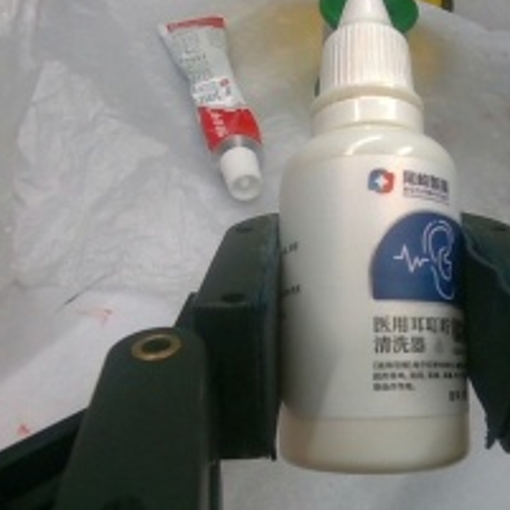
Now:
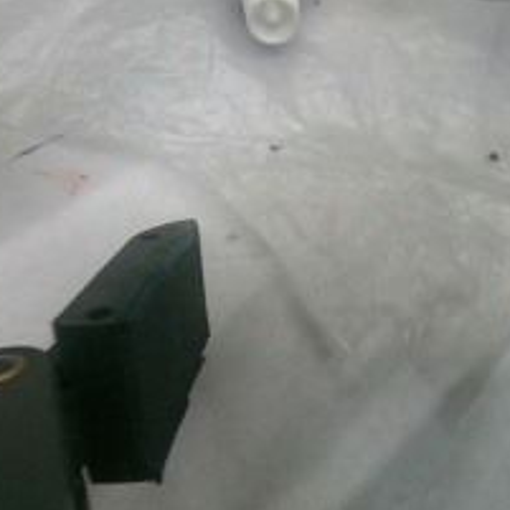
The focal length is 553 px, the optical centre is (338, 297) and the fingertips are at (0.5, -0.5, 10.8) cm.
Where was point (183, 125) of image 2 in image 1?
[170, 271]
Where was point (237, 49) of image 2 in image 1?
[202, 215]
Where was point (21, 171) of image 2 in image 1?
[69, 313]
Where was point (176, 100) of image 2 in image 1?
[163, 256]
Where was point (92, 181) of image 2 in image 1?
[116, 314]
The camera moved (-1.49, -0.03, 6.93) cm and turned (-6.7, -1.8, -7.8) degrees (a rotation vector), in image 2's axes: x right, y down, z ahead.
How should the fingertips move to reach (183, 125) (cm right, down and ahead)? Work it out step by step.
Match in image 1: (170, 271)
Lens distortion: small
With the camera's turn undone = (170, 271) rotated by (6.7, 1.8, 7.8) degrees = (196, 185)
Parallax in y = 185 - 125 = 60 px
Pixels from centre = 185 - 297 = -112 px
Depth = (focal length * move down - pixels from centre * move ahead) / parallax = (553 * (-0.03) - (-112) * 6.93) / 60 = (-16.59 - (-776.16)) / 60 = 759.57 / 60 = 12.7 cm
Right of the camera = (x - centre x) * depth / focal length = (183 - 338) * 12.7 / 553 = -3.6 cm
Down from the camera = (y - centre y) * depth / focal length = (125 - 297) * 12.7 / 553 = -4.0 cm
From the fingertips = (right, down, depth) - fingertips = (-3.6, -4.0, 12.7) - (0.5, -0.5, 10.8) = (-4.1, -3.5, 1.9) cm
Between the fingers? no
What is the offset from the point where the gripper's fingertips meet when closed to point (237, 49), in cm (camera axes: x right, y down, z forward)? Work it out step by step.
Match in image 1: (202, 215)
Lens distortion: small
With the camera's turn undone = (202, 215) rotated by (6.7, 1.8, 7.8) degrees = (234, 131)
Parallax in y = 131 - 49 = 82 px
Pixels from centre = 131 - 297 = -166 px
Depth = (focal length * move down - pixels from centre * move ahead) / parallax = (553 * (-0.03) - (-166) * 6.93) / 82 = (-16.59 - (-1150.38)) / 82 = 1133.79 / 82 = 13.8 cm
Right of the camera = (x - centre x) * depth / focal length = (237 - 338) * 13.8 / 553 = -2.5 cm
Down from the camera = (y - centre y) * depth / focal length = (49 - 297) * 13.8 / 553 = -6.2 cm
From the fingertips = (right, down, depth) - fingertips = (-2.5, -6.2, 13.8) - (0.5, -0.5, 10.8) = (-3.0, -5.7, 3.0) cm
Between the fingers? no
